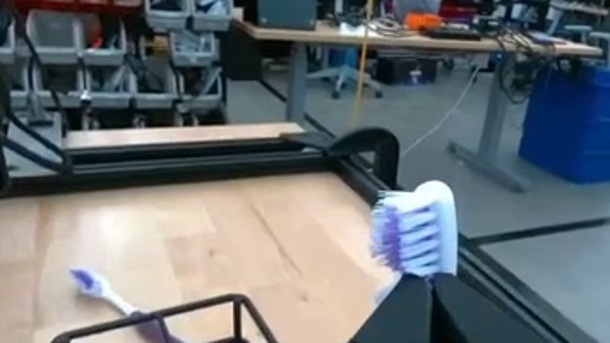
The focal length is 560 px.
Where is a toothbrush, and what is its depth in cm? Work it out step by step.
Position in the image: (413, 246)
Opposite edges: (373, 244), (456, 235)
Span in pixels = √((456 - 373)² + (244 - 235)²) = 83 px
Real span ≈ 1.7 cm
Depth = focal length · real span / span in pixels = 560 · 1.7 / 83 = 11.5 cm
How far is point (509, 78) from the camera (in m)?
2.897
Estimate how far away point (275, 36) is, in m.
2.047
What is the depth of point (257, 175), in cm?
61.1
